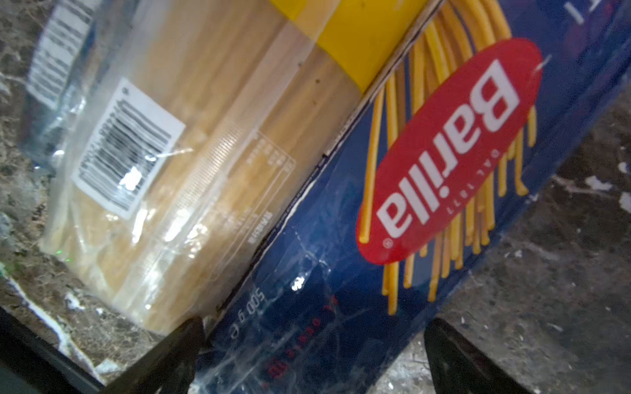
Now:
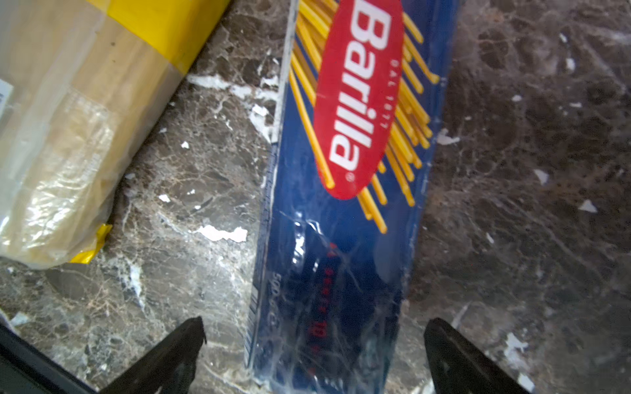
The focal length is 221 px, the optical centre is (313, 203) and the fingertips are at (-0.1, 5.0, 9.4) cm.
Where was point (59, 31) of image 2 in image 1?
[250, 56]
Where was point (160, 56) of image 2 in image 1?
[356, 94]
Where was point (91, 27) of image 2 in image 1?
[293, 57]
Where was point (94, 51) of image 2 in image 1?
[290, 87]
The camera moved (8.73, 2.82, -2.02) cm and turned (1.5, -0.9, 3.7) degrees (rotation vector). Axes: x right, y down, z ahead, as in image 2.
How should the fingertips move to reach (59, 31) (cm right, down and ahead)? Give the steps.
Match in image 1: (250, 56)
Lens distortion: small
Corrected for the turn = (250, 56) rotated by (-1.5, 0.9, -3.7) degrees = (246, 69)
Parallax in x = 246 − 59 = 187 px
Pixels from centre = 246 − 313 = -67 px
Depth = (focal length × move right − pixels from centre × move ahead) / parallax = (221 × 8.73 − (-67) × (-2.02)) / 187 = (1929.33 − 135.34) / 187 = 1793.99 / 187 = 9.6 cm
Right of the camera ≈ -11.0 cm
Down from the camera ≈ -7.1 cm
From the fingertips = (right, down, depth) − fingertips = (-11.0, -7.1, 9.6) − (-0.1, 5.0, 9.4) = (-10.9, -12.1, 0.2) cm
Between the fingers? no
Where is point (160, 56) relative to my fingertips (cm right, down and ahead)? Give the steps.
Match in image 1: (356, 94)
Lens distortion: small
Corrected for the turn = (356, 94) rotated by (-1.5, 0.9, -3.7) degrees = (352, 98)
Parallax in x = 352 − 160 = 192 px
Pixels from centre = 352 − 313 = 39 px
Depth = (focal length × move right − pixels from centre × move ahead) / parallax = (221 × 8.73 − 39 × (-2.02)) / 192 = (1929.33 − (-78.78)) / 192 = 2008.11 / 192 = 10.5 cm
Right of the camera ≈ -7.3 cm
Down from the camera ≈ -6.6 cm
From the fingertips = (right, down, depth) − fingertips = (-7.3, -6.6, 10.5) − (-0.1, 5.0, 9.4) = (-7.2, -11.6, 1.1) cm
Between the fingers? no
